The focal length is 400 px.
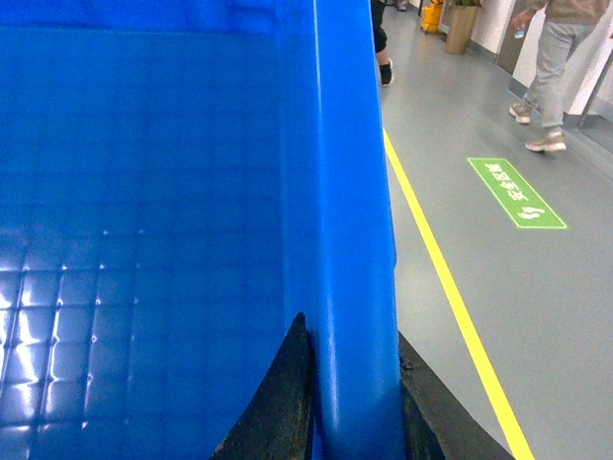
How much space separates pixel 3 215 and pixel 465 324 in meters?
1.582

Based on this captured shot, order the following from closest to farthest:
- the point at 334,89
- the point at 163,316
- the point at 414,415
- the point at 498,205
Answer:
the point at 414,415 < the point at 334,89 < the point at 163,316 < the point at 498,205

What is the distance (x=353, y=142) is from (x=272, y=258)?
0.162 m

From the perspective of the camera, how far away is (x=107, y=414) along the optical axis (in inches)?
8.36

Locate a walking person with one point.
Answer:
(561,59)

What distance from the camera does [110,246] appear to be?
0.786 feet

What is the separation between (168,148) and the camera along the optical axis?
10.15 inches

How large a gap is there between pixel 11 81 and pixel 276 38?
176 mm

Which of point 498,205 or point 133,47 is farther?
point 498,205

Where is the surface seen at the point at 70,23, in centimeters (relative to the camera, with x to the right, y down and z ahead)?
(-16.3, -14.3, 27.7)

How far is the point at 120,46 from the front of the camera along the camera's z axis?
272mm

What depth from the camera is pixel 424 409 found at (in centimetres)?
6.8

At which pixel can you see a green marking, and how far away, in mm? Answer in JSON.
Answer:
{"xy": [516, 193], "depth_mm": 2264}

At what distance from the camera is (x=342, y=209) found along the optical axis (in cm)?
8.2

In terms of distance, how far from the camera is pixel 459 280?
172.1 centimetres

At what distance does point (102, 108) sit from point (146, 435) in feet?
0.664

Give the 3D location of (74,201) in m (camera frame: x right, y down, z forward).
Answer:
(-0.143, -0.018, 0.245)

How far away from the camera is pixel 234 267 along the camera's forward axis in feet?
0.786

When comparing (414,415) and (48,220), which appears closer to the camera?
(414,415)
